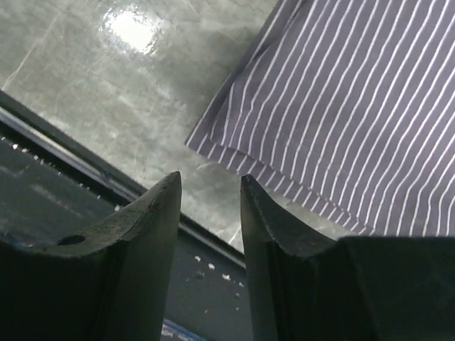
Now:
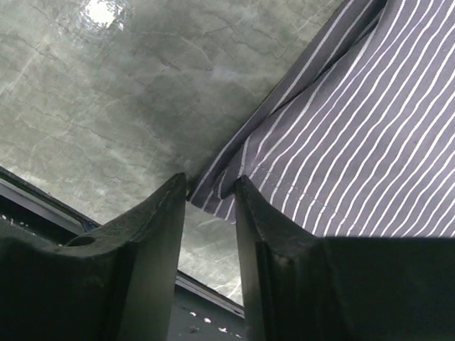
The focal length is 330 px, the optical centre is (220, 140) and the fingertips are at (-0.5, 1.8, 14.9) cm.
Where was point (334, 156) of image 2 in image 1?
[313, 102]
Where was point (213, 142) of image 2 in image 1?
[204, 87]
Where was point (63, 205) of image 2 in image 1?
[81, 150]
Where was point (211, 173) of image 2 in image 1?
[204, 119]
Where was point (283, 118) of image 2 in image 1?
[260, 63]
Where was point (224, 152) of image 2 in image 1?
[214, 100]
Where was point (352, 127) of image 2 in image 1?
[325, 72]
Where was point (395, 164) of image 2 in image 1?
[371, 108]
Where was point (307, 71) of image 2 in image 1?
[278, 20]
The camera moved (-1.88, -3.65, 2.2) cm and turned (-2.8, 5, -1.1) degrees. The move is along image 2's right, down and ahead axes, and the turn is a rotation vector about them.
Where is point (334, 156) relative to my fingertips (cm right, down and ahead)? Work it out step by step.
Match in image 1: (313, 102)
Lens distortion: small
Without the rotation = (313, 102) rotated by (2.8, -5, 1.1) degrees = (284, 88)
Disparity in y = 88 - 156 = -68 px
Pixels from centre = 88 - 140 = -52 px
Depth = (focal length · move down - pixels from centre · move ahead) / disparity = (330 · (-3.65) - (-52) · 2.2) / (-68) = (-1204.5 - (-114.4)) / (-68) = -1090.1 / (-68) = 16.0 cm
Right of the camera = (x - centre x) · depth / focal length = (334 - 220) · 16.0 / 330 = 5.5 cm
Down from the camera = (y - centre y) · depth / focal length = (156 - 140) · 16.0 / 330 = 0.8 cm
From the fingertips = (right, down, depth) - fingertips = (5.5, 0.8, 16.0) - (-0.5, 1.8, 14.9) = (6.0, -1.0, 1.1) cm
Is that point where the fingertips would close? no
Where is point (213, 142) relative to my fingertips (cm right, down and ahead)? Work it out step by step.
Match in image 1: (204, 87)
Lens distortion: small
Without the rotation = (204, 87) rotated by (2.8, -5, 1.1) degrees = (176, 69)
Disparity in y = 69 - 142 = -73 px
Pixels from centre = 69 - 140 = -71 px
Depth = (focal length · move down - pixels from centre · move ahead) / disparity = (330 · (-3.65) - (-71) · 2.2) / (-73) = (-1204.5 - (-156.2)) / (-73) = -1048.3 / (-73) = 14.4 cm
Right of the camera = (x - centre x) · depth / focal length = (213 - 220) · 14.4 / 330 = -0.3 cm
Down from the camera = (y - centre y) · depth / focal length = (142 - 140) · 14.4 / 330 = 0.1 cm
From the fingertips = (right, down, depth) - fingertips = (-0.3, 0.1, 14.4) - (-0.5, 1.8, 14.9) = (0.2, -1.7, -0.5) cm
Is that point where the fingertips would close? maybe
